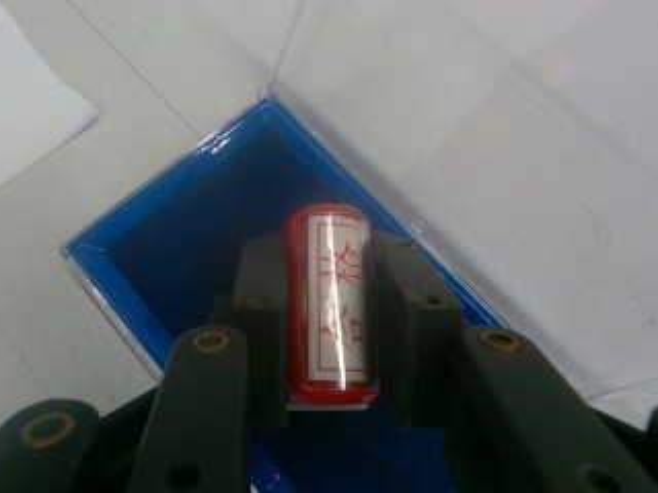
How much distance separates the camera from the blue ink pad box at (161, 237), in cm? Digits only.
13.3
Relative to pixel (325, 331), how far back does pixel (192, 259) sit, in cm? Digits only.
4.6
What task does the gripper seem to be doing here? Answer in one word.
Stamping
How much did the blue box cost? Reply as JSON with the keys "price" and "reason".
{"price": null, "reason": "The price can't be told from the photo."}
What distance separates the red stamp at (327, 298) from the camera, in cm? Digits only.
8.9
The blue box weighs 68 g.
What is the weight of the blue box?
It weighs 68 g.
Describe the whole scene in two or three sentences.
A dark gripper holds a red object with a white label bearing red Chinese characters. Below it is an open blue box with a clear lid, resting on a pale surface. Part of a white sheet, probably paper, shows at the upper left.
